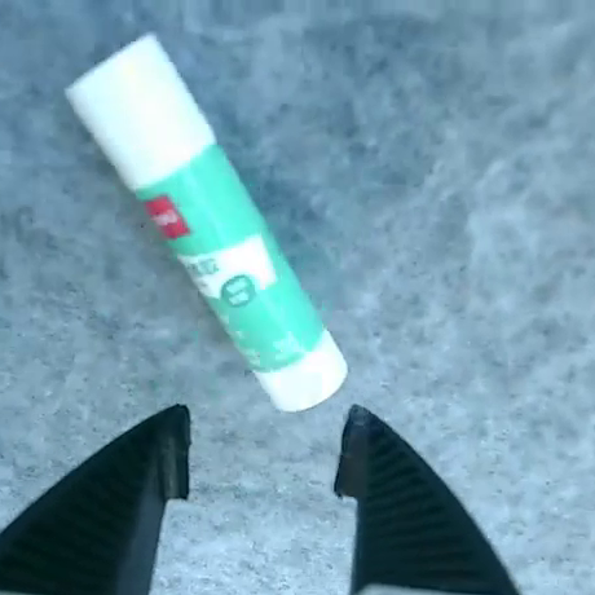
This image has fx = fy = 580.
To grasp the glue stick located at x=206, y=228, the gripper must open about 19mm.
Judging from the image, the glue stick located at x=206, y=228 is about 85mm long.
